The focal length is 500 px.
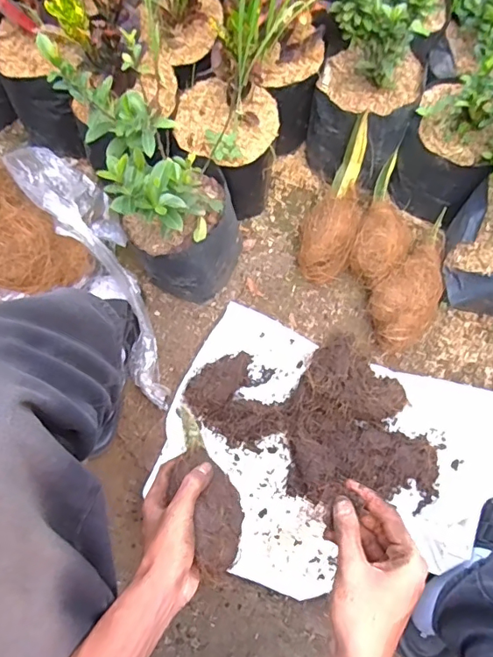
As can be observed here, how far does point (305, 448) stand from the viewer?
26.75 inches

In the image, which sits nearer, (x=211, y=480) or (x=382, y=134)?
(x=211, y=480)

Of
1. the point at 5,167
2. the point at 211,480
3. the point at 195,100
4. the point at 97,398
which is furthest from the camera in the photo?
the point at 195,100

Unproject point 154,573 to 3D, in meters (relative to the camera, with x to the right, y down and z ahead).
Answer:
(-0.077, 0.206, 0.401)

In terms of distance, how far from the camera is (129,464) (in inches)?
27.49

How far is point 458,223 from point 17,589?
0.716m

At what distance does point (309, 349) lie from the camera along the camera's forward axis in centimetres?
77.6

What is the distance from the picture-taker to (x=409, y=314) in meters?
0.725

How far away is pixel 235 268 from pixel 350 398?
282 millimetres

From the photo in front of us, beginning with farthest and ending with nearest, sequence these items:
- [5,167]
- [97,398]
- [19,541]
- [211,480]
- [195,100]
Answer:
[195,100] → [5,167] → [211,480] → [97,398] → [19,541]

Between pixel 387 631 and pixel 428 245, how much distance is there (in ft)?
1.834

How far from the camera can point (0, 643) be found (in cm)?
27.4

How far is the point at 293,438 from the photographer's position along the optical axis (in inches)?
27.02

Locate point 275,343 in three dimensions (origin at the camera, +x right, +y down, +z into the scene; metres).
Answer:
(0.044, 0.025, 0.773)

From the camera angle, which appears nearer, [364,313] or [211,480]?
[211,480]

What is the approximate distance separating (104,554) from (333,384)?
0.392 metres

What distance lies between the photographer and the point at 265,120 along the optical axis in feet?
2.346

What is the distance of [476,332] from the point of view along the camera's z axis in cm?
79.5

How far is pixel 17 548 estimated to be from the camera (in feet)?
0.864

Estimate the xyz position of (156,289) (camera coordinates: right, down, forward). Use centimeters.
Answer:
(-14.4, -6.1, 79.3)

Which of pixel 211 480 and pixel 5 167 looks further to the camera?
pixel 5 167

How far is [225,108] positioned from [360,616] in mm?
638

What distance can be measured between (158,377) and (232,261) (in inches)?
8.10
